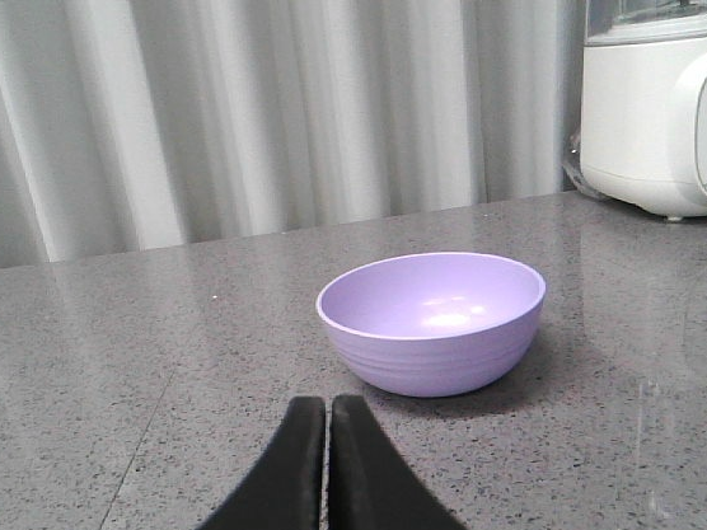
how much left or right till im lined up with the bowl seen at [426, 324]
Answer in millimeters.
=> Right by 70 mm.
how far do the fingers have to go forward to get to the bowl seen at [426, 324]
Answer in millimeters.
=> 296 mm.
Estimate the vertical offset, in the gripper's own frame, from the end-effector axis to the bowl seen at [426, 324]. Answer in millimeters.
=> Down by 110 mm.
